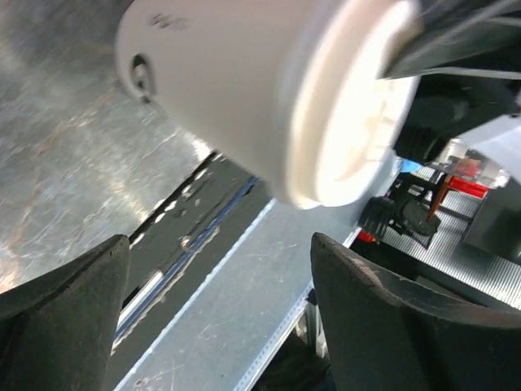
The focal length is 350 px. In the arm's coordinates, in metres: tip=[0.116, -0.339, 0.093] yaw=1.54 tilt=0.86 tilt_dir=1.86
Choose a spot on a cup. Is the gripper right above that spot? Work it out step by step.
Cup: at (259, 69)
Spot straight below the gripper: (101, 166)
Gap right in the image ≈ 0.013 m
Gap up in the image ≈ 0.069 m
Image right, in the arm's axes = (cos(yaw), sin(yaw)) = (cos(1.54), sin(1.54)) = (0.031, 1.000)
Image up, in the arm's axes = (-sin(yaw), cos(yaw)) = (-1.000, 0.031)
Move = gap right × image right + gap up × image up = 0.013 × (0.031, 1.000) + 0.069 × (-1.000, 0.031) = (-0.069, 0.015) m
New position = tip + move = (0.116, -0.339) + (-0.069, 0.015) = (0.047, -0.324) m
Distance to move = √((-0.069)² + 0.015²) = 0.071 m
Lined up (within 0.02 m)? 0.071 ≥ 0.02, so no
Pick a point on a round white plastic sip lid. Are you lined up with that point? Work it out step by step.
Round white plastic sip lid: at (350, 105)
Spot straight below the gripper: (101, 166)
Gap right in the image ≈ 0.029 m
Gap up in the image ≈ 0.060 m
Image right, in the arm's axes = (cos(yaw), sin(yaw)) = (cos(1.54), sin(1.54)) = (0.031, 1.000)
Image up, in the arm's axes = (-sin(yaw), cos(yaw)) = (-1.000, 0.031)
Move = gap right × image right + gap up × image up = 0.029 × (0.031, 1.000) + 0.060 × (-1.000, 0.031) = (-0.059, 0.031) m
New position = tip + move = (0.116, -0.339) + (-0.059, 0.031) = (0.057, -0.308) m
Distance to move = √((-0.059)² + 0.031²) = 0.067 m
Lined up (within 0.02 m)? 0.067 ≥ 0.02, so no
